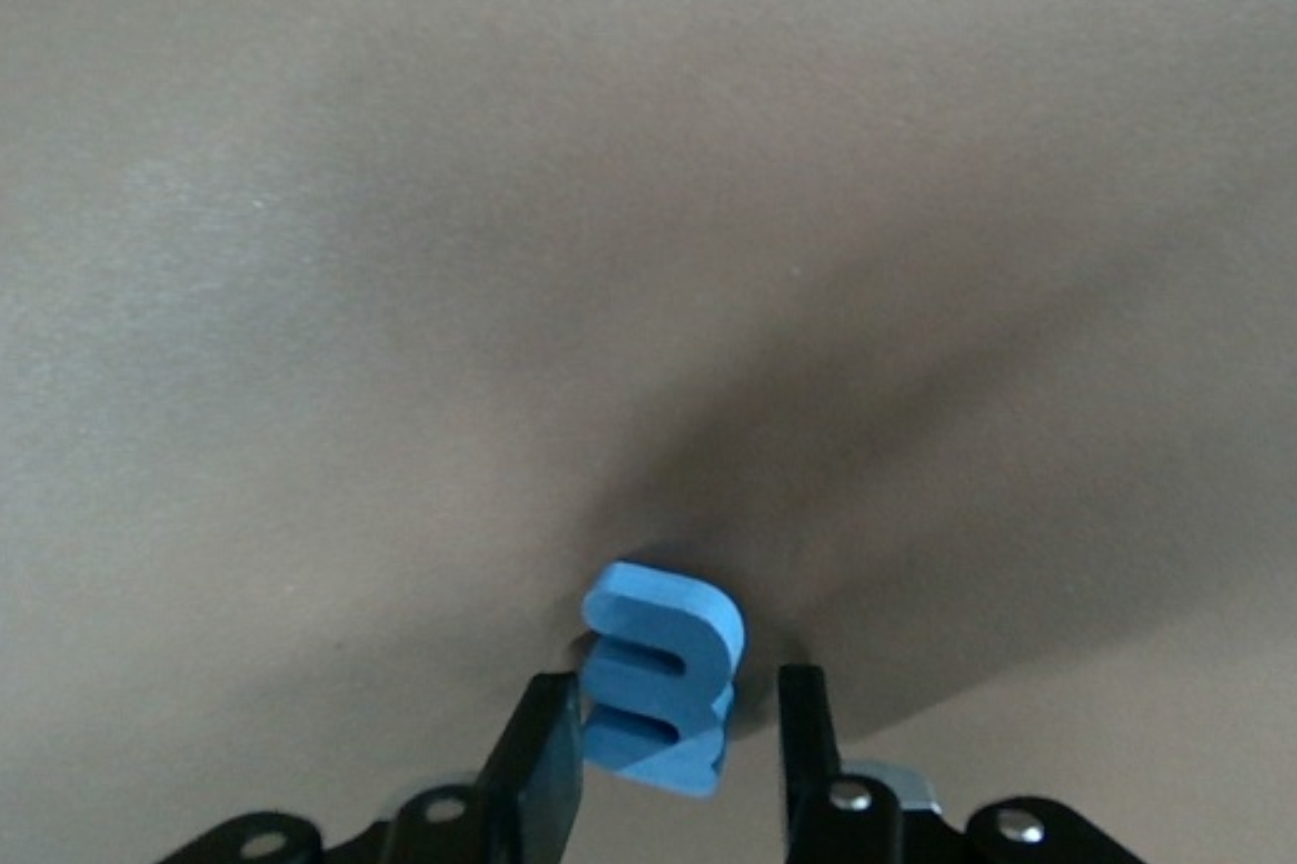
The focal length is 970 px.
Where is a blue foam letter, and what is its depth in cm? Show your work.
Position in the image: (659, 674)
Opposite edges: (583, 664), (731, 691)
Span in the image = sqrt((731 - 583)^2 + (691 - 664)^2) = 150 px
True span ≈ 2.3 cm
Distance = focal length * true span / span in the image = 970 * 2.3 / 150 = 14.9 cm
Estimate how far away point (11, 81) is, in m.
0.127
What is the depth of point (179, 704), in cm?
16.8
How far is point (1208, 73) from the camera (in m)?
0.117
